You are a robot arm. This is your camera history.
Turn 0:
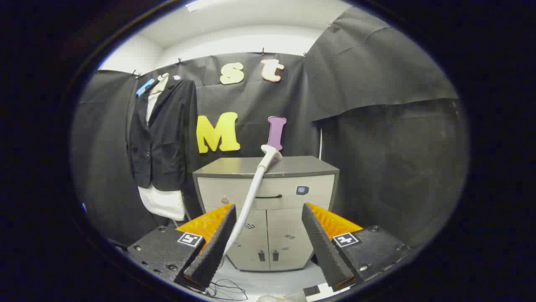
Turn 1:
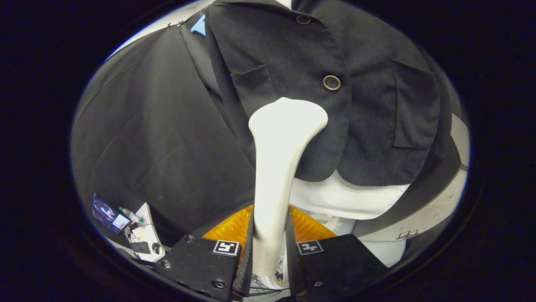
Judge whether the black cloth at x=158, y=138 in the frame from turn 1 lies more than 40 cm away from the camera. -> Yes.
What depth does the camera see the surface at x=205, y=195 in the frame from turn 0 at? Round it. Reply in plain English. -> It's about 44 cm away.
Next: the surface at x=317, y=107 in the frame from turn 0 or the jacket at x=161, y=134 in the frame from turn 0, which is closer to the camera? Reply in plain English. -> Looks like the jacket at x=161, y=134 in the frame from turn 0.
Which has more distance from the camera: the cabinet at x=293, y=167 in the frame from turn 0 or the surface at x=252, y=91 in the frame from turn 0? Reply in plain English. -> I think the surface at x=252, y=91 in the frame from turn 0.
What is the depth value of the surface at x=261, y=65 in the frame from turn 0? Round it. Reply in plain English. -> I'd estimate 89 cm.
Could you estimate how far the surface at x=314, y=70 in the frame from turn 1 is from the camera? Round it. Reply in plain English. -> I'd estimate 12 cm.
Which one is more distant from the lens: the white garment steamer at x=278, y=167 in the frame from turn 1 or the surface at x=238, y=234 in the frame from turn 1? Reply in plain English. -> That's the white garment steamer at x=278, y=167 in the frame from turn 1.
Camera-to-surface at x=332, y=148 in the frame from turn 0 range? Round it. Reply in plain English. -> 77 cm, roughly.
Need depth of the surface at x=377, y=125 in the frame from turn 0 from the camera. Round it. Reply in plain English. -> The depth is 40 cm.
